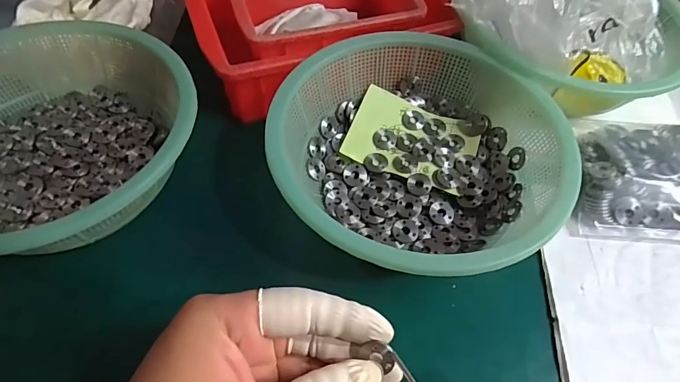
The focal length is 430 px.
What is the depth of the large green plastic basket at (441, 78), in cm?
29.0
